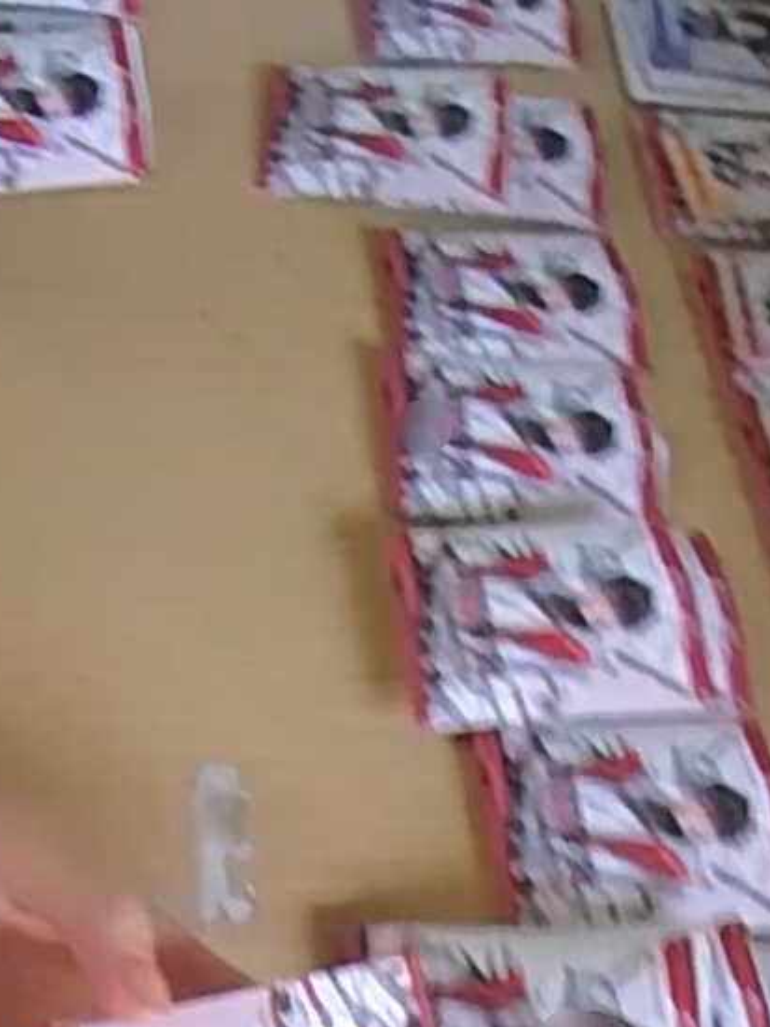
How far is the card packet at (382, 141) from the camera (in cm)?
56.9
